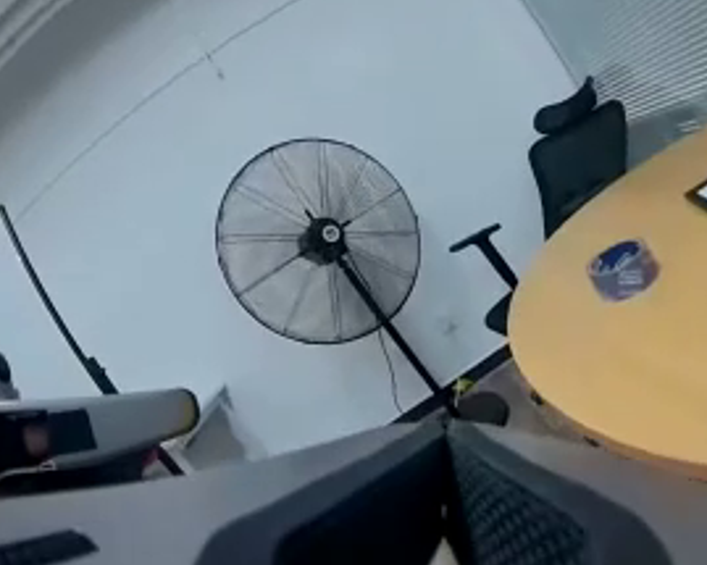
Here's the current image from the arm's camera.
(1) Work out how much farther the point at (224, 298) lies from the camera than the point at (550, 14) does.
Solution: ~2.3 ft
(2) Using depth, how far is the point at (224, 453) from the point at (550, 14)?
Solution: ~8.9 ft
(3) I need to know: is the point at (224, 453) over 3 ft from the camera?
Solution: Yes
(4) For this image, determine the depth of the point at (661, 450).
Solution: ~0.8 ft
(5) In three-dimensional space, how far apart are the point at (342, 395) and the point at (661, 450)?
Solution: ~6.1 ft
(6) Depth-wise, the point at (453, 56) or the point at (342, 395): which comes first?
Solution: The point at (453, 56)
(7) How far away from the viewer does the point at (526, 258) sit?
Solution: ~5.7 ft
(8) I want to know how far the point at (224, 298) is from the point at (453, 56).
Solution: ~5.2 ft
